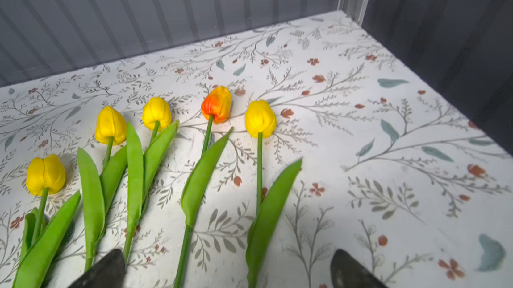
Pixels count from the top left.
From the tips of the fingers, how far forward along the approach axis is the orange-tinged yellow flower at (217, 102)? 16 centimeters
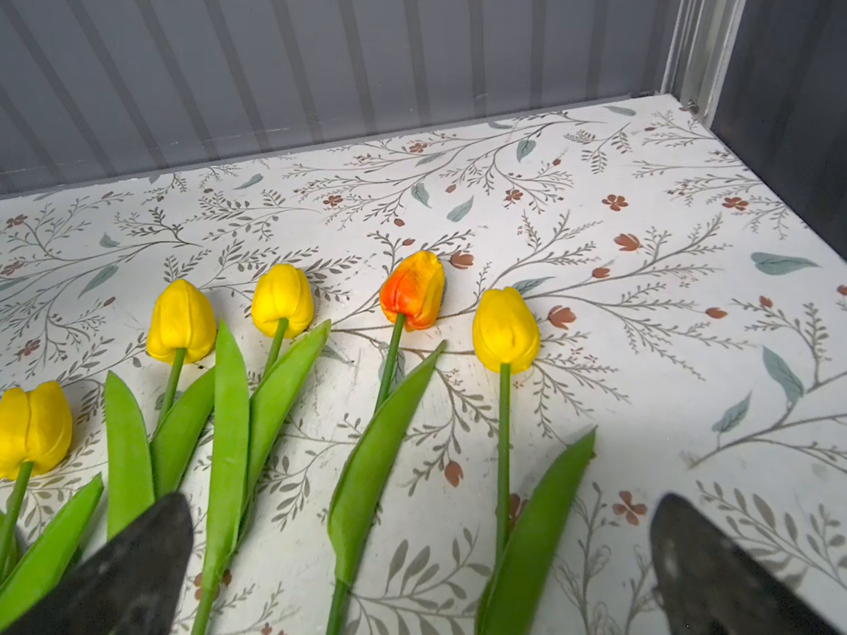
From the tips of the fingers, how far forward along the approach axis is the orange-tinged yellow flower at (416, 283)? 15 centimeters
